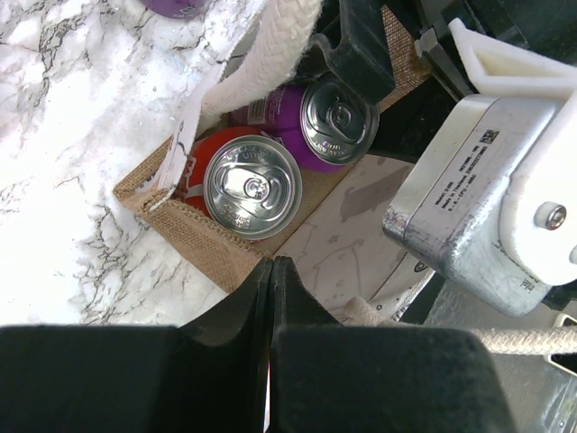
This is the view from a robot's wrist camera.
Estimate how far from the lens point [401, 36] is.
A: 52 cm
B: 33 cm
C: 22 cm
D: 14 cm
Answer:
C
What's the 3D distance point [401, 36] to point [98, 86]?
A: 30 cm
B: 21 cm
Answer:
B
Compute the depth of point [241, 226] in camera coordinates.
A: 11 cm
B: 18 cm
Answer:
B
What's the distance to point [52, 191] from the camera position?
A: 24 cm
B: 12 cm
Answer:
A
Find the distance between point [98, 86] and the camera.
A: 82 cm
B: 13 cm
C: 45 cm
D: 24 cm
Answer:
D
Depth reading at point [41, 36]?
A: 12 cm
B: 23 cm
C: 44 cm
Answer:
B
